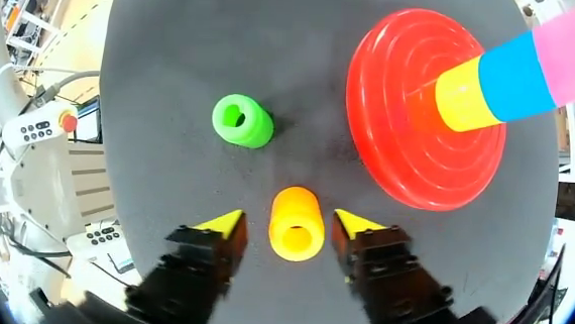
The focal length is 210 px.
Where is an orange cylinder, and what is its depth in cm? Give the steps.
Position in the image: (296, 224)
Opposite edges: (269, 224), (324, 224)
Span in pixels = 324 - 269 = 55 px
True span: about 2.6 cm
Distance = focal length * true span / span in pixels = 210 * 2.6 / 55 = 9.9 cm
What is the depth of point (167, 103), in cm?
15.0
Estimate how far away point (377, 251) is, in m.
0.068
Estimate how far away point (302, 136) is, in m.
0.148
